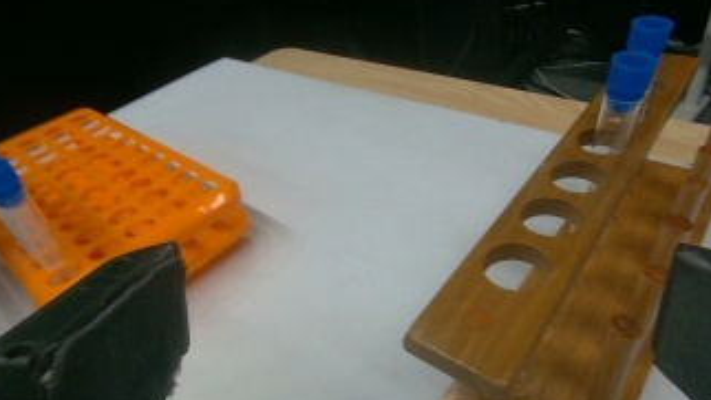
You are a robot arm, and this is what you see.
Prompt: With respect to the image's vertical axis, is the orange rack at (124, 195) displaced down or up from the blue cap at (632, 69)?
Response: Down.

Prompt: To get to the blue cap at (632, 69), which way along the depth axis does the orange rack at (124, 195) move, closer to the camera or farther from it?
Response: Closer.

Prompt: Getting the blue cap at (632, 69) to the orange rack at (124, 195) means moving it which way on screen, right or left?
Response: Left.

